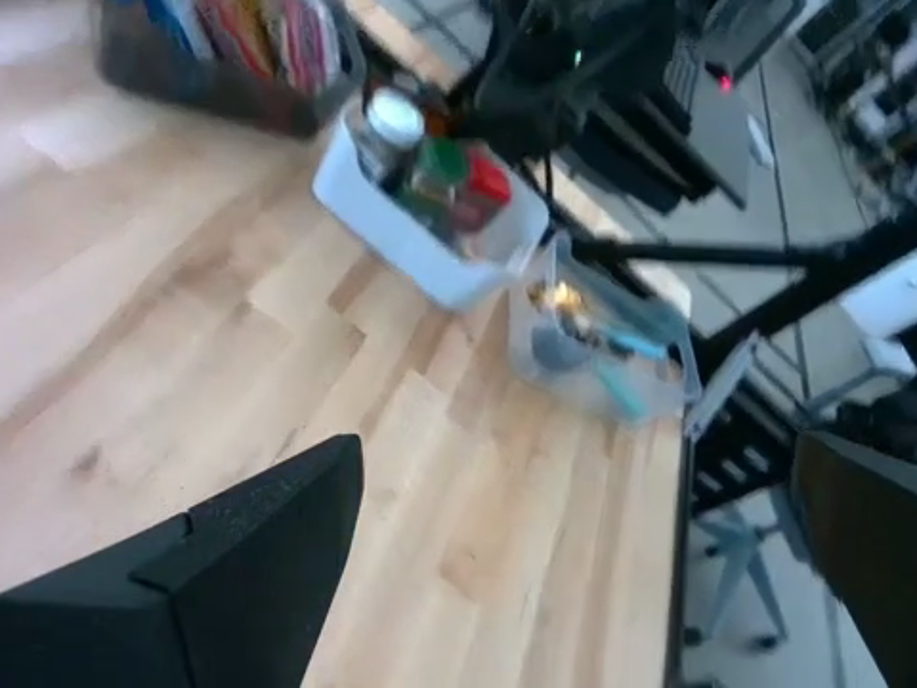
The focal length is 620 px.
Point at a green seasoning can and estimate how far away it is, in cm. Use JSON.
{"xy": [436, 180], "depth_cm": 50.4}
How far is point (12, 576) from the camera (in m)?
0.29
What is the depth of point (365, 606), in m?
0.39
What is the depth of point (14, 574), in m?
0.29
